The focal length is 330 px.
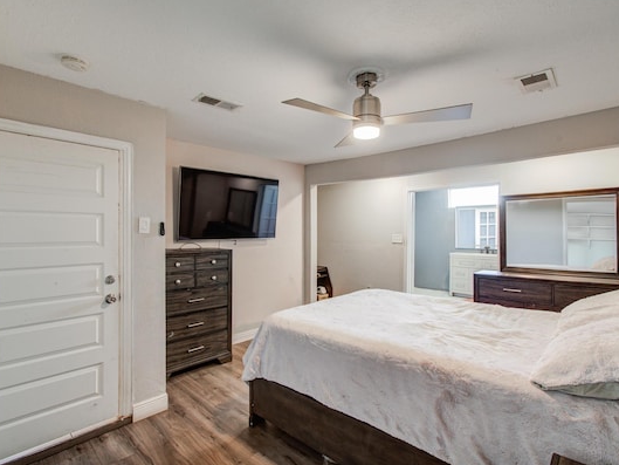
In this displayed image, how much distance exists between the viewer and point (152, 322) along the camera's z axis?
2.55 metres

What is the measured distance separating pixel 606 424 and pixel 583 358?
21 centimetres

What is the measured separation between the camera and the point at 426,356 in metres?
1.62

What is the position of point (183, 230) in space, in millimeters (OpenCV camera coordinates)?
(-1335, -25, 3500)

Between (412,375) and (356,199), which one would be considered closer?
(412,375)

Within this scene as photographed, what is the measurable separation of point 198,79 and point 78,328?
5.93 ft

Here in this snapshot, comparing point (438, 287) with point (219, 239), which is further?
point (438, 287)

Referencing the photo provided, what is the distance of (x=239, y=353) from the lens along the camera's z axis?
3862mm

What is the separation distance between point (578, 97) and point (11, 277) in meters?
3.88

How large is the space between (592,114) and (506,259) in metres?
1.99

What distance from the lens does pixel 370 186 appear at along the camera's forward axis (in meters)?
5.37

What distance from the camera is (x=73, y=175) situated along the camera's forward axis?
7.09ft

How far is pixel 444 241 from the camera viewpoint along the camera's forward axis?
6.18 meters

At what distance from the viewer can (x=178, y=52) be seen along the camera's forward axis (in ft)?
5.84

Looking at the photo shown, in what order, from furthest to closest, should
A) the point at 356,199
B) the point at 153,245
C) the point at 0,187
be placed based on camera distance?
the point at 356,199 > the point at 153,245 > the point at 0,187

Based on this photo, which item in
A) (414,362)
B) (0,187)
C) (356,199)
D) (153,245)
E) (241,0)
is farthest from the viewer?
(356,199)

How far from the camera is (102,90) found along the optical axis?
2258mm

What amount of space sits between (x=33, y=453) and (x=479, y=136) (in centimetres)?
418

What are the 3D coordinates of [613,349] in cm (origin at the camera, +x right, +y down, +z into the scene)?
(109, 42, 122)

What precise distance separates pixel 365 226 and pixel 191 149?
294 cm

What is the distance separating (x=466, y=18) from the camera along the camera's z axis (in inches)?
58.8

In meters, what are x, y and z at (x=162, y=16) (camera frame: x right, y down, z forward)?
(-0.66, -0.97, 1.48)

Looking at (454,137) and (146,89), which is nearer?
(146,89)
